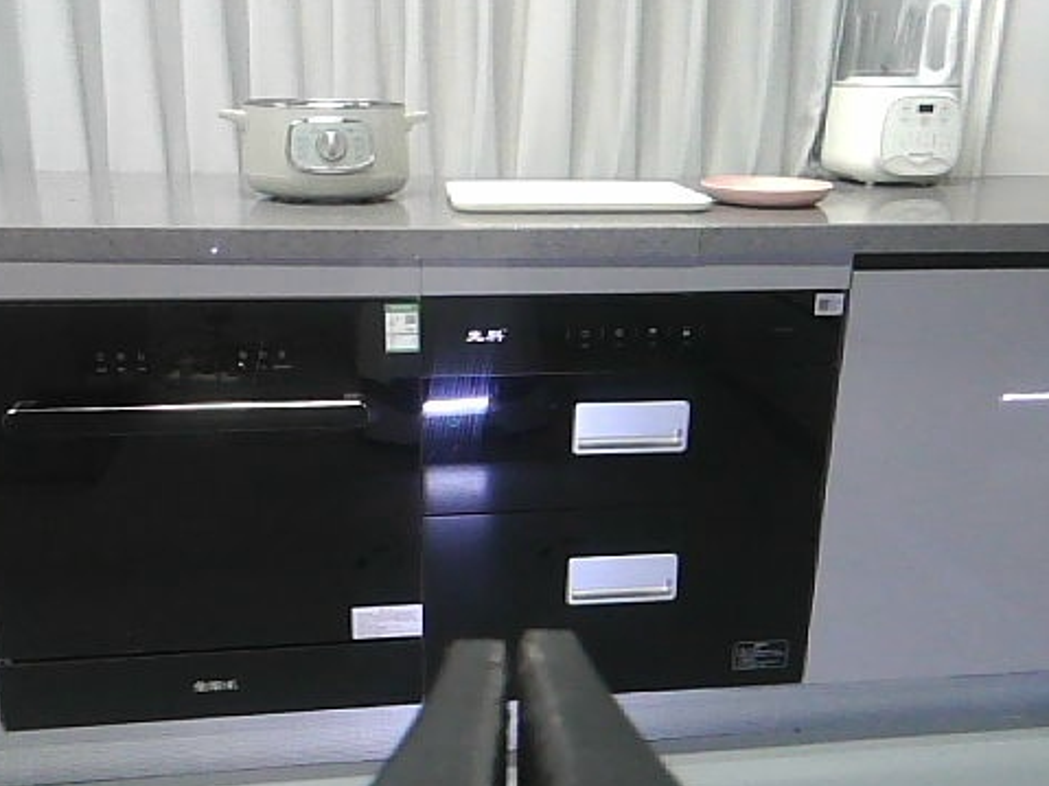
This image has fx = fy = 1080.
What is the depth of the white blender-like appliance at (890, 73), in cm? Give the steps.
Actual span ≈ 22.6 cm
Edge pixels: (833, 70), (962, 78)
Span in the image = √((962 − 833)² + (78 − 70)²) = 129 px
Distance from the camera = focal length × actual span / span in the image = 1080 × 22.6 / 129 = 189.2 cm
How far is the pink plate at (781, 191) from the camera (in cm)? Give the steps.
Actual span ≈ 17.9 cm
Edge pixels: (704, 191), (828, 191)
Span in the image = 828 − 704 = 124 px
Distance from the camera = focal length × actual span / span in the image = 1080 × 17.9 / 124 = 155.9 cm
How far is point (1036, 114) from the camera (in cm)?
208.0
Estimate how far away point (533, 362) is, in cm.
146.0
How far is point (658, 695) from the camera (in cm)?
167.7
